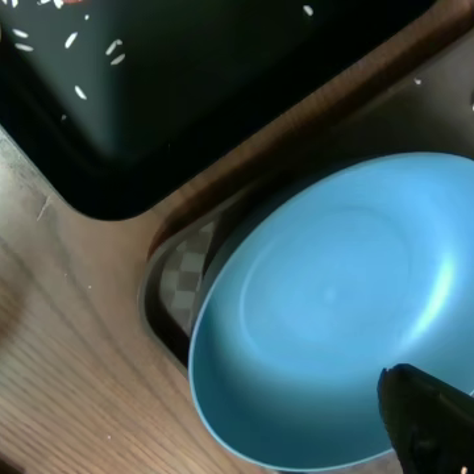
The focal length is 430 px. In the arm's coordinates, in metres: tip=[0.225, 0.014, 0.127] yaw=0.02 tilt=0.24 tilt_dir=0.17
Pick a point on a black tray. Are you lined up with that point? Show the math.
Black tray: pixel (227, 58)
Where the gripper would land: (121, 221)
Offset right in the picture: about 0.056 m
Offset up in the picture: about 0.065 m
Picture right, in the arm's axes = (cos(yaw), sin(yaw)) = (cos(0.02), sin(0.02)) = (1.000, 0.020)
Picture up, in the arm's axes = (-sin(yaw), cos(yaw)) = (-0.020, 1.000)
Move = offset right * picture right + offset up * picture up = 0.056 * (1.000, 0.020) + 0.065 * (-0.020, 1.000) = (0.055, 0.066) m
Target = tip + move = (0.225, 0.014) + (0.055, 0.066) = (0.280, 0.080) m
Distance to move = sqrt(0.055^2 + 0.066^2) = 0.086 m
Lined up (within 0.02 m)? 0.086 >= 0.02, so no
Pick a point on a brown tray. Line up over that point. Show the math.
Brown tray: pixel (420, 117)
Where the gripper would land: (121, 221)
Offset right in the picture: about 0.170 m
Offset up in the picture: about 0.037 m
Picture right, in the arm's axes = (cos(yaw), sin(yaw)) = (cos(0.02), sin(0.02)) = (1.000, 0.020)
Picture up, in the arm's axes = (-sin(yaw), cos(yaw)) = (-0.020, 1.000)
Move = offset right * picture right + offset up * picture up = 0.170 * (1.000, 0.020) + 0.037 * (-0.020, 1.000) = (0.169, 0.040) m
Target = tip + move = (0.225, 0.014) + (0.169, 0.040) = (0.394, 0.054) m
Distance to move = sqrt(0.169^2 + 0.040^2) = 0.174 m
Lined up before moving (within 0.02 m)? 0.174 >= 0.02, so no
